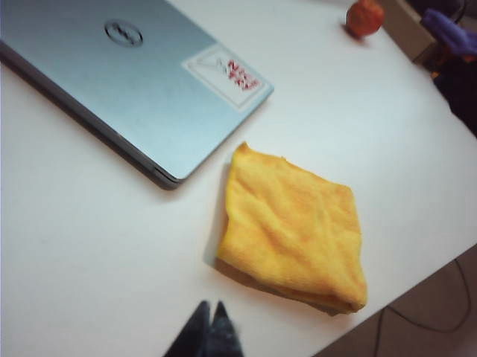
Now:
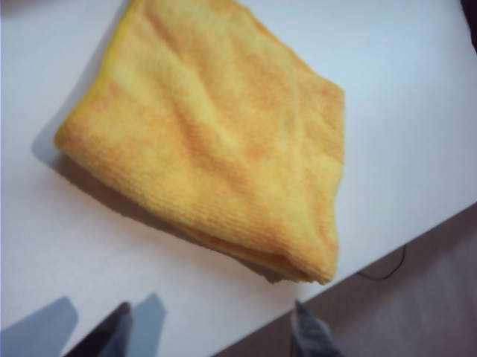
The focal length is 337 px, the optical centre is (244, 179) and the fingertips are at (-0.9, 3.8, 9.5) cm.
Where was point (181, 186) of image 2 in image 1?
[273, 264]
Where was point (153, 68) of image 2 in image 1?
[246, 207]
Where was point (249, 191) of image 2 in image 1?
[307, 261]
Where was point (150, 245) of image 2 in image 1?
[262, 300]
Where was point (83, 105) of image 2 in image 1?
[227, 234]
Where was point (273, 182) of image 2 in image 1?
[319, 253]
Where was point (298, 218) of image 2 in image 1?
[338, 272]
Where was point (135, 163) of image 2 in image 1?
[252, 257]
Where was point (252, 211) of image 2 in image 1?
[311, 272]
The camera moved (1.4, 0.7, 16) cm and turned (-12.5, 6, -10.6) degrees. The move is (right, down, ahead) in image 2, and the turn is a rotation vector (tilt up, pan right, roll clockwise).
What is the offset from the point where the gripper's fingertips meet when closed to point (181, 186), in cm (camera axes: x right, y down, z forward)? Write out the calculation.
Same point in image 1: (273, 264)
Lens distortion: small
Corrected for the turn = (273, 264) rotated by (12.5, -6, 10.6) degrees = (228, 190)
Shift in x = 228 − 181 = 47 px
Pixels from centre = 228 − 244 = -16 px
Depth = (focal length × move right − pixels from centre × move ahead) / shift = (337 × 1.4 − (-16) × 16) / 47 = (471.8 − (-256)) / 47 = 727.8 / 47 = 15.5 cm
Right of the camera = (x − centre x) × depth / focal length = (181 − 244) × 15.5 / 337 = -2.9 cm
Down from the camera = (y − centre y) × depth / focal length = (186 − 179) × 15.5 / 337 = 0.3 cm
From the fingertips = (right, down, depth) − fingertips = (-2.9, 0.3, 15.5) − (-0.9, 3.8, 9.5) = (-2.0, -3.5, 6.0) cm
Would closing now pinch that exact spot? no
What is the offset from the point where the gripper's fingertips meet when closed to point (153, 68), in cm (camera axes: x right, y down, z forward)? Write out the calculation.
Same point in image 1: (246, 207)
Lens distortion: small
Corrected for the turn = (246, 207) rotated by (12.5, -6, 10.6) degrees = (212, 130)
Shift in y = 130 − 68 = 62 px
Pixels from centre = 130 − 179 = -49 px
Depth = (focal length × move down − pixels from centre × move ahead) / shift = (337 × 0.7 − (-49) × 16) / 62 = (235.9 − (-784)) / 62 = 1019.9 / 62 = 16.4 cm
Right of the camera = (x − centre x) × depth / focal length = (153 − 244) × 16.4 / 337 = -4.4 cm
Down from the camera = (y − centre y) × depth / focal length = (68 − 179) × 16.4 / 337 = -5.4 cm
From the fingertips = (right, down, depth) − fingertips = (-4.4, -5.4, 16.4) − (-0.9, 3.8, 9.5) = (-3.5, -9.2, 6.9) cm
Would closing now pinch that exact spot? no
